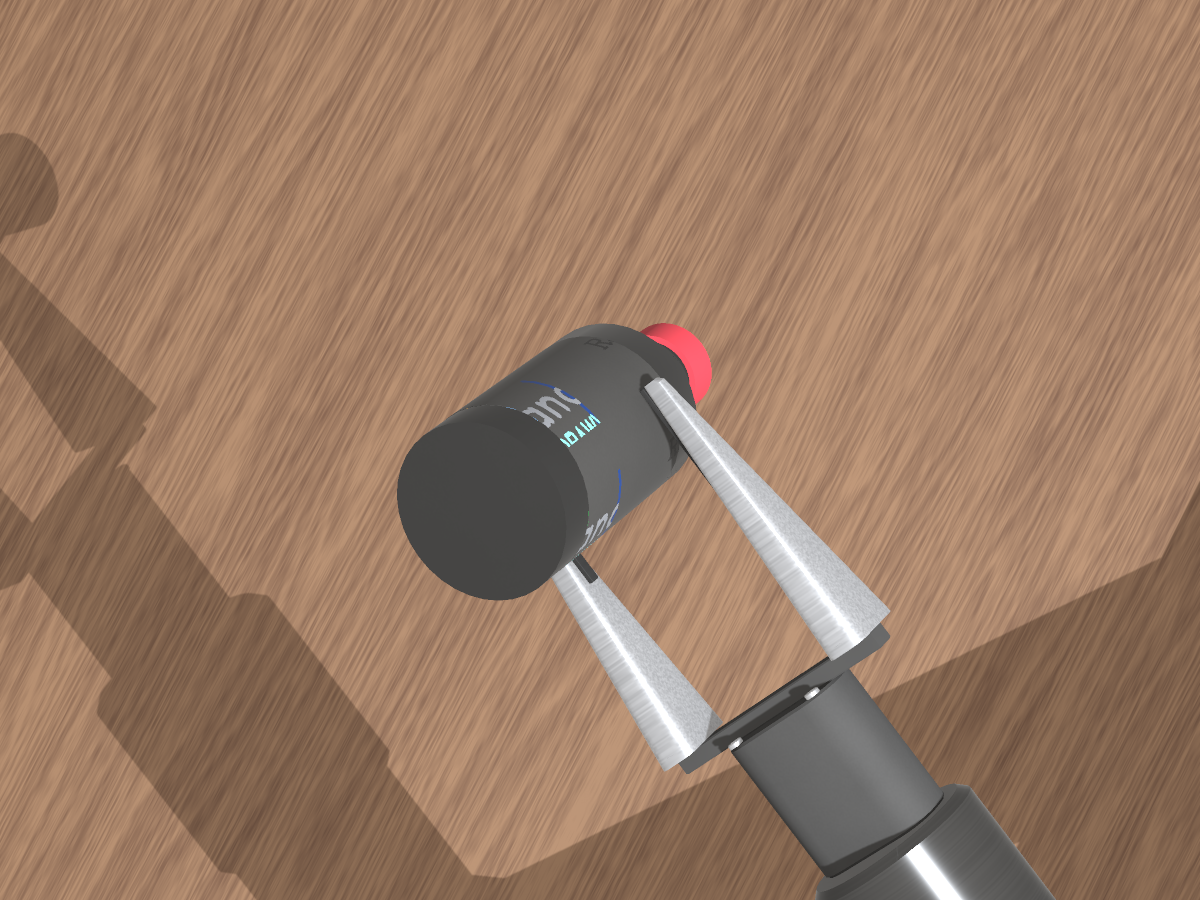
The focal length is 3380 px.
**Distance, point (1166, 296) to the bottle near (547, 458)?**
around 1.07 m

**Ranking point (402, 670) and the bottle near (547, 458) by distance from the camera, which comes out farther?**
point (402, 670)

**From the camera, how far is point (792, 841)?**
around 1.97 m

